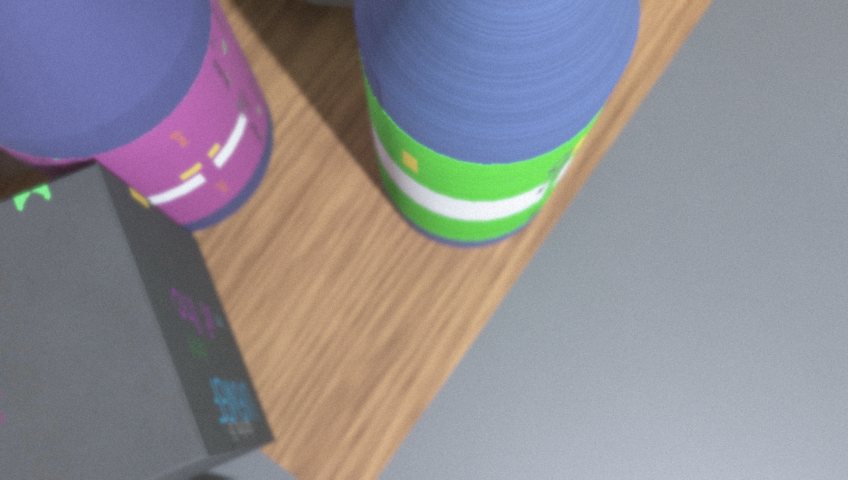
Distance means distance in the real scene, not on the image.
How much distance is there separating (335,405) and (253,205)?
6.8 centimetres

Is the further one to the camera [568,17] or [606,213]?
[606,213]

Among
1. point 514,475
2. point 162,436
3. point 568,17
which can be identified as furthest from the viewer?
point 514,475

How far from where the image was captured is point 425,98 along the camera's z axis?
0.589 feet

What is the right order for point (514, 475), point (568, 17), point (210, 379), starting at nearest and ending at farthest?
point (568, 17), point (210, 379), point (514, 475)

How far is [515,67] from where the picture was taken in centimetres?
16.7

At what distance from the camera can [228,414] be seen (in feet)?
0.784

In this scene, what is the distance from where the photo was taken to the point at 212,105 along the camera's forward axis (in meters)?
0.234

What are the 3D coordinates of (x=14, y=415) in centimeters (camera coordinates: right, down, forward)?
(-8.5, 3.6, 20.1)

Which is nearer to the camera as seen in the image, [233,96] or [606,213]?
[233,96]

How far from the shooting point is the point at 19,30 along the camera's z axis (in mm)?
178

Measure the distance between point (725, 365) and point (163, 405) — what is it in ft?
0.586

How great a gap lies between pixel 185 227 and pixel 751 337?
0.586 ft

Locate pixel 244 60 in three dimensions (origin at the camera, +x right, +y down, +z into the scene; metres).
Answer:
(-0.049, -0.049, 0.265)

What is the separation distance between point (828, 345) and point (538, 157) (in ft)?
0.499

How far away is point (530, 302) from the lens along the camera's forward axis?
0.305 metres

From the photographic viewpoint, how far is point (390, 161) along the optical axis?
243mm

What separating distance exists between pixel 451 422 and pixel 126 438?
0.121m

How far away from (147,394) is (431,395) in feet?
0.376

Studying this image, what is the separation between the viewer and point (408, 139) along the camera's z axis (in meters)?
0.205

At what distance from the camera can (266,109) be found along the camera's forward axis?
30.0 cm

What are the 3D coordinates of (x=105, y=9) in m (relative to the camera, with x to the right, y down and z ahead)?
(-0.061, -0.044, 0.185)
